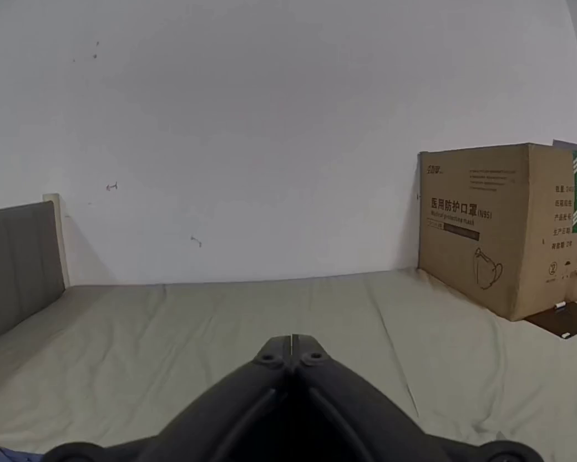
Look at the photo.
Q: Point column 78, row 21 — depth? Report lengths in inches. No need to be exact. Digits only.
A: 37
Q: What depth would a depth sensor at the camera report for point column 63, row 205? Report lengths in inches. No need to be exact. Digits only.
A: 43
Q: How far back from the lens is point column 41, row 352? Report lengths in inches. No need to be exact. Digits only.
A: 24
